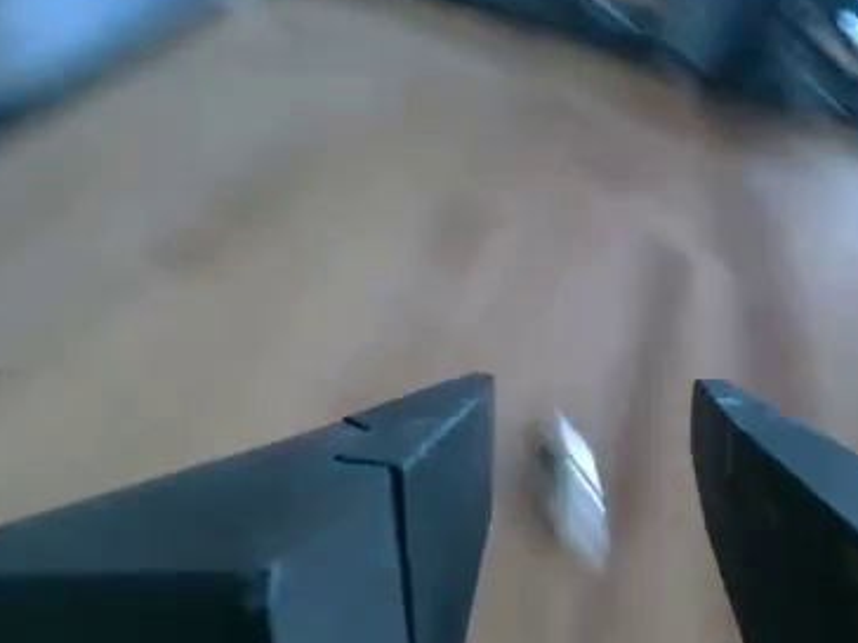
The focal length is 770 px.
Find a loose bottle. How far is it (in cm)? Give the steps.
Location: (571, 486)
Endpoints: (539, 501), (598, 486)
Size in pixels = √((598 − 539)² + (501 − 486)²) = 61 px
Actual size ≈ 2.4 cm
Depth = focal length × actual size / size in pixels = 770 × 2.4 / 61 = 30.3 cm
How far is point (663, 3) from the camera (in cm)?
57.6
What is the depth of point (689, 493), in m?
0.295
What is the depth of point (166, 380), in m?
0.282
